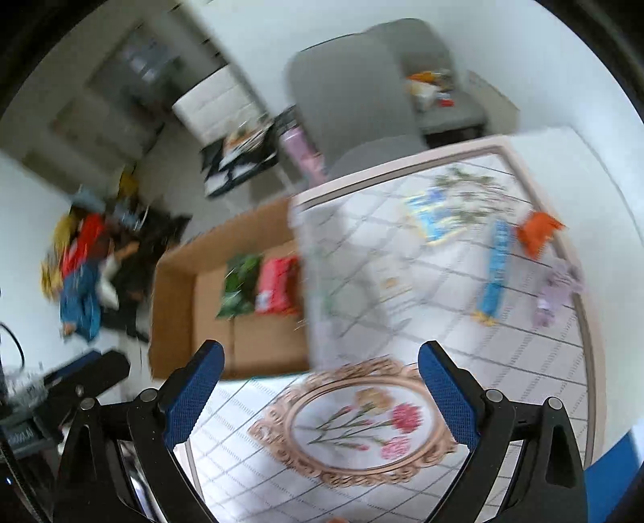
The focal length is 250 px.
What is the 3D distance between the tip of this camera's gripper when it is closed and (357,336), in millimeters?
247

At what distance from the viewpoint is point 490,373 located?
10.63 inches

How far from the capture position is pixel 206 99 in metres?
1.010

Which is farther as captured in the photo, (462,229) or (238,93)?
(238,93)

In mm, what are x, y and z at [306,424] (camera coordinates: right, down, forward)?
(-20, 240, 342)

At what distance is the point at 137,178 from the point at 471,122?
433.8cm

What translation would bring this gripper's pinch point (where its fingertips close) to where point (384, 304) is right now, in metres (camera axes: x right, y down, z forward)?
(0.098, 0.011, 0.234)

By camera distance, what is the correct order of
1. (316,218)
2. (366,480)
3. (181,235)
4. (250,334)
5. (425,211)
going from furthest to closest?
1. (181,235)
2. (316,218)
3. (250,334)
4. (425,211)
5. (366,480)

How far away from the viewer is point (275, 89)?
977 mm

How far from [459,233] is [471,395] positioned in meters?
0.350

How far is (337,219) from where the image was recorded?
0.444 m

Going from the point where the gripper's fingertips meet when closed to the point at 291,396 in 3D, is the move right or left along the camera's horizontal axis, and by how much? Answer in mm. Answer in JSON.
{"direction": "left", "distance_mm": 46}

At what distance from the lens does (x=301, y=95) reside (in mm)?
663

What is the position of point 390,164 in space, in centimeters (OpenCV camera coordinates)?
(14.0, -21.3, 44.0)

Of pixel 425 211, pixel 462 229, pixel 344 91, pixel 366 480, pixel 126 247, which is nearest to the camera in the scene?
pixel 366 480

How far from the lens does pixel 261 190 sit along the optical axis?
5.340 feet

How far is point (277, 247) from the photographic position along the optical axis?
46.4 centimetres

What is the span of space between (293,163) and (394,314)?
4.969 feet

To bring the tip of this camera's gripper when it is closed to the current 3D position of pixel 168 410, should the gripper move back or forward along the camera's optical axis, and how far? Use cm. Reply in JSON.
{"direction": "back", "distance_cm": 6.8}

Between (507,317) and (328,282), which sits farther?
(328,282)

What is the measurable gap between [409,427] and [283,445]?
20.7 centimetres

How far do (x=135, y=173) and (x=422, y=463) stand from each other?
16.009 ft

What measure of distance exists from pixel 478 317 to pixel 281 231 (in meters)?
0.359

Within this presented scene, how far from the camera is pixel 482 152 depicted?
14.74 inches

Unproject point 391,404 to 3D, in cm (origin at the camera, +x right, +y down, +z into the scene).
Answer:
(10.4, 18.7, 31.0)

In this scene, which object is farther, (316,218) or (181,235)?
(181,235)

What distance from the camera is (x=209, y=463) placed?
371 mm
